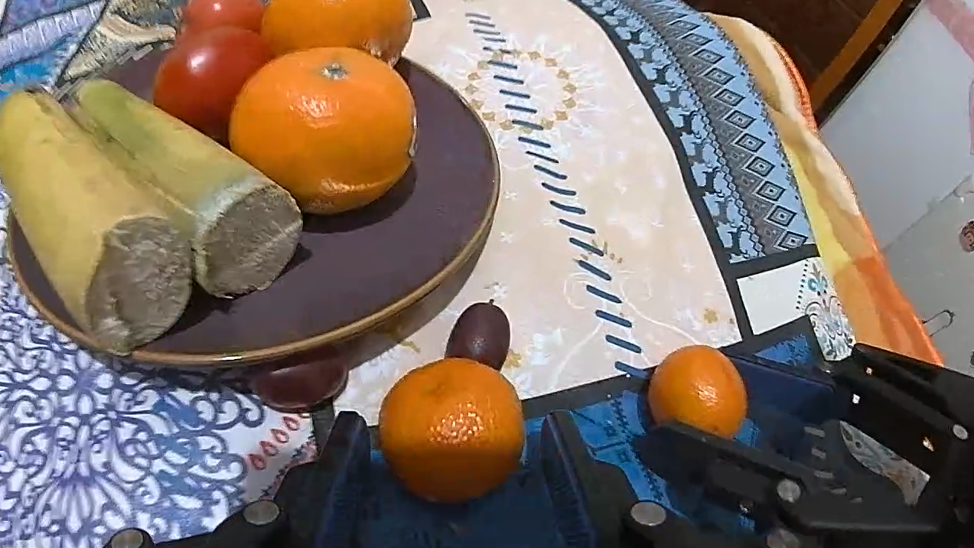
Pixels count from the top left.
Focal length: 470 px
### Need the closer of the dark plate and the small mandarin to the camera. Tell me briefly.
Closer: the small mandarin

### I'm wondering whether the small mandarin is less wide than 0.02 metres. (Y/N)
N

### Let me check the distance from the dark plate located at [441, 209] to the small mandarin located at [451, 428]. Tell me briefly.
My estimate is 0.084 metres.

